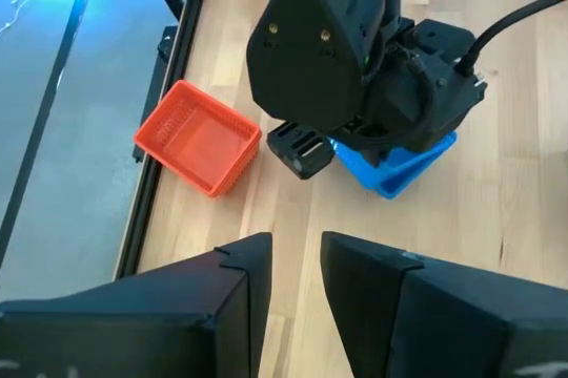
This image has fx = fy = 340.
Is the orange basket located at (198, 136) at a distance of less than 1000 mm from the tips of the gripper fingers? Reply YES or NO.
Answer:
YES
